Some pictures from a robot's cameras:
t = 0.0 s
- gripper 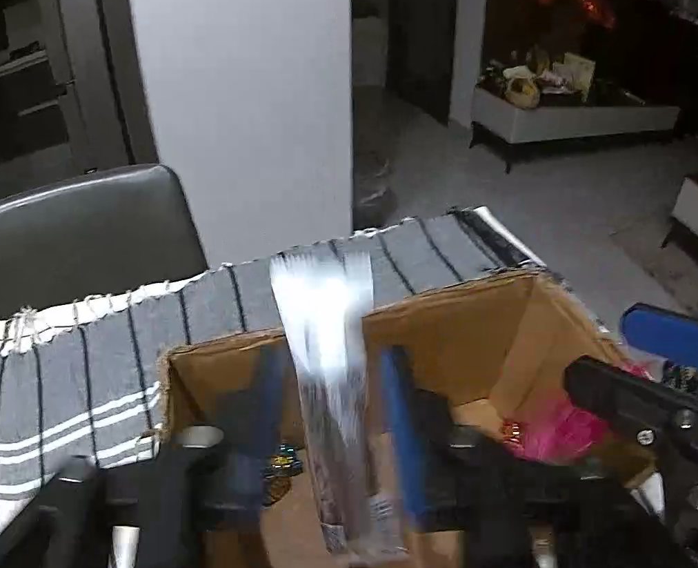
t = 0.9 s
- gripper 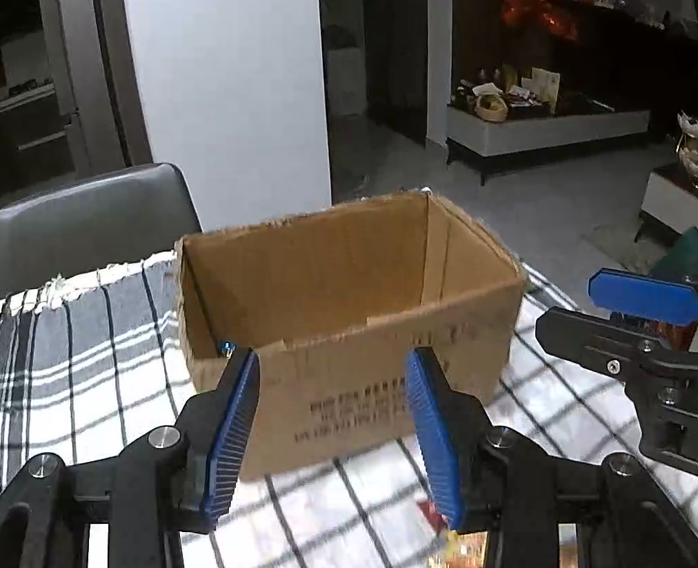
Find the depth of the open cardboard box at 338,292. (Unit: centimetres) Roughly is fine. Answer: 41 cm.
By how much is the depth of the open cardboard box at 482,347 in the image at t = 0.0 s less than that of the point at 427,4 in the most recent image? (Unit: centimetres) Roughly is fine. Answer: 196 cm.
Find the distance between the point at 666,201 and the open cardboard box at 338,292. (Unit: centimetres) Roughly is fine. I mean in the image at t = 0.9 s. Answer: 191 cm.
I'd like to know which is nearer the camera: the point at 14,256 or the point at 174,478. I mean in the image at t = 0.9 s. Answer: The point at 174,478.
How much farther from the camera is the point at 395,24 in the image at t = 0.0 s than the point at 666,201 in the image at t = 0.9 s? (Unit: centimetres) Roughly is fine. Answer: 127 cm.
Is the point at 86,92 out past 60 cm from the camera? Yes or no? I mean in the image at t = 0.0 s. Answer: Yes.
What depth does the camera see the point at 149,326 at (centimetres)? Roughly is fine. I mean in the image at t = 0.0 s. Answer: 42 cm.
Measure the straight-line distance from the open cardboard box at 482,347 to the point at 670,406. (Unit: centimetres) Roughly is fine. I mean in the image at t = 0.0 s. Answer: 20 cm.
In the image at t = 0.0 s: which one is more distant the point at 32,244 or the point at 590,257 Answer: The point at 590,257.
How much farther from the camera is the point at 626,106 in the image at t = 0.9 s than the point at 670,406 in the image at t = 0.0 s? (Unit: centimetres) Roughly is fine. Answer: 251 cm.
